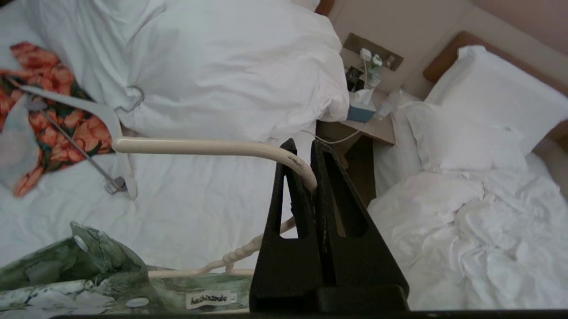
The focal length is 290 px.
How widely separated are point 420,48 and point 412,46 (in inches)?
1.87

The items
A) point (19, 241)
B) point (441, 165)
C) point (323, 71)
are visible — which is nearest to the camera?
point (19, 241)

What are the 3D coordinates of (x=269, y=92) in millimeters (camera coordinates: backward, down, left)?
(-880, -203, 49)

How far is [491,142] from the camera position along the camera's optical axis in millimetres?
1344

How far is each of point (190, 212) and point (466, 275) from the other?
872 mm

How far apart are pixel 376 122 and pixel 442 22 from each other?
579mm

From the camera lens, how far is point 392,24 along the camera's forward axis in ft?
4.801

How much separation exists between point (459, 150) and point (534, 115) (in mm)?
676

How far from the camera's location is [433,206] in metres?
1.061

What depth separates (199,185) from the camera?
2.784 feet

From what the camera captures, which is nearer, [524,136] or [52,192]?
[52,192]

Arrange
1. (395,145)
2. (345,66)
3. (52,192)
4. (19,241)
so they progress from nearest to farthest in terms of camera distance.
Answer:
1. (19,241)
2. (52,192)
3. (395,145)
4. (345,66)

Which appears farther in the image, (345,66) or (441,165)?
(345,66)

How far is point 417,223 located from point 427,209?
70 millimetres

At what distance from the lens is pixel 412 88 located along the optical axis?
1694mm

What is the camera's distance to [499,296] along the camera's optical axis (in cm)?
84.8

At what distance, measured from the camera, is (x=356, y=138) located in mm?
1548

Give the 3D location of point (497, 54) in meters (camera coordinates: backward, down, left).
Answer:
(-1.484, -0.546, -1.109)

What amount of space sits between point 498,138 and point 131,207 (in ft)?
5.353

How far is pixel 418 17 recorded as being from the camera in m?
1.426

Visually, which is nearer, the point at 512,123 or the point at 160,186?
the point at 160,186

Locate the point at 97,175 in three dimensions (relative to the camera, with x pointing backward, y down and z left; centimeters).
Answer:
(-76.3, 4.5, 50.2)

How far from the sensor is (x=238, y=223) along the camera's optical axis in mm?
819
